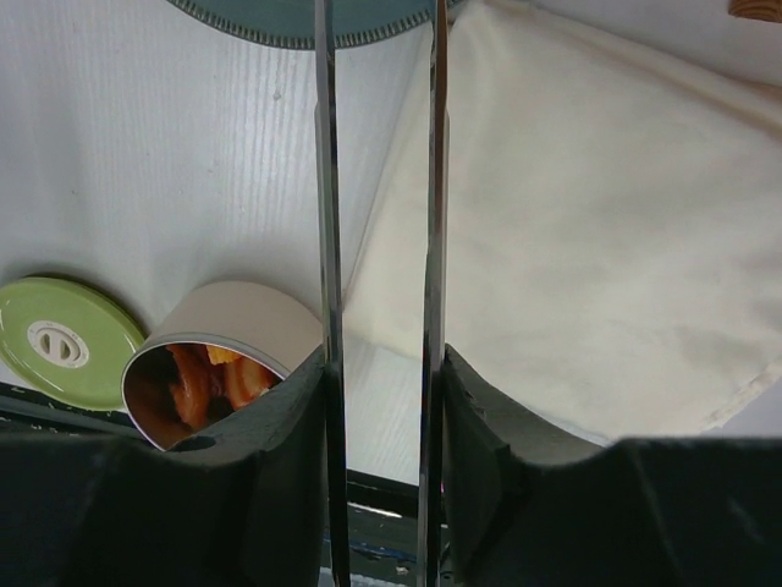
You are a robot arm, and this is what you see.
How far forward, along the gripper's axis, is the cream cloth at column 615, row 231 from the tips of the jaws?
88 mm along the approach axis.
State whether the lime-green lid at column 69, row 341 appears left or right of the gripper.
Left, judging by the image.
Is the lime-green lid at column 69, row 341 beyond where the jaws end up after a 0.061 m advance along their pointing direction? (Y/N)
Y
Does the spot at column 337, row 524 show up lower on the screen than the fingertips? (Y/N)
Y.
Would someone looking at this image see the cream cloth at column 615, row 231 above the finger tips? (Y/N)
Y.
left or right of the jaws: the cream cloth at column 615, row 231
Right for the cream cloth at column 615, row 231.
